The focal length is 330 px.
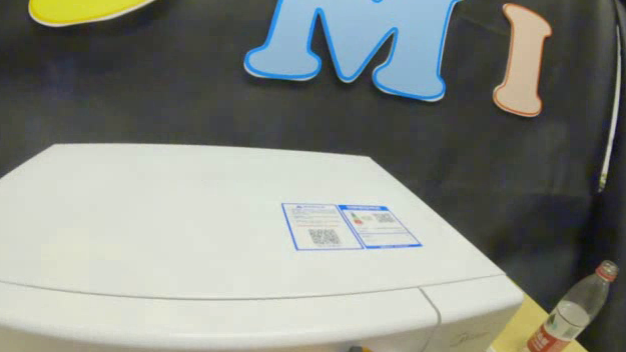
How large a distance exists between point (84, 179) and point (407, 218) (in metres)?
0.28

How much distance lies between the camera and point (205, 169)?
0.28 metres

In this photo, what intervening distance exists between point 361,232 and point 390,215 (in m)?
0.04

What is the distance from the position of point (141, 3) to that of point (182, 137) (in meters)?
0.25

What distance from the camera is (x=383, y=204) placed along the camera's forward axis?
0.27 metres

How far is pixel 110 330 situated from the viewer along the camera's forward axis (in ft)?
0.34

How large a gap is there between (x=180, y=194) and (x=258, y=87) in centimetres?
28.9

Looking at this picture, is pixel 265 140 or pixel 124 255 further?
pixel 265 140

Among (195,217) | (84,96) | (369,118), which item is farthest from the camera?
(369,118)

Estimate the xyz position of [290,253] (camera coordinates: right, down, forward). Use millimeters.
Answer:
(-13, 51, 181)

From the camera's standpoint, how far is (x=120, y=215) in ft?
0.61

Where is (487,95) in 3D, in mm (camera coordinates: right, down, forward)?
(348, -198, 568)

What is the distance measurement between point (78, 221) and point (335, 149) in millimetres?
427

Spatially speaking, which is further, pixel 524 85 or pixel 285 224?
pixel 524 85

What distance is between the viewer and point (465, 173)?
612mm

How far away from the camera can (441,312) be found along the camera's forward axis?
0.15 meters

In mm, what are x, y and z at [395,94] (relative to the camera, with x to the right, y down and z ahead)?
(139, -164, 528)

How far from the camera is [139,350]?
0.10 m

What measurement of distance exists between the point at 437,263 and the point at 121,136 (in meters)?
0.48

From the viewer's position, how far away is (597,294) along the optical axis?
278 mm

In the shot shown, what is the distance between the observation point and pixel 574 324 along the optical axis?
0.964 feet

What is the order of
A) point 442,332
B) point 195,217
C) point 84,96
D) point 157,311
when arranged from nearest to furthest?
point 157,311 → point 442,332 → point 195,217 → point 84,96

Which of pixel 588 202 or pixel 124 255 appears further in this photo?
pixel 588 202
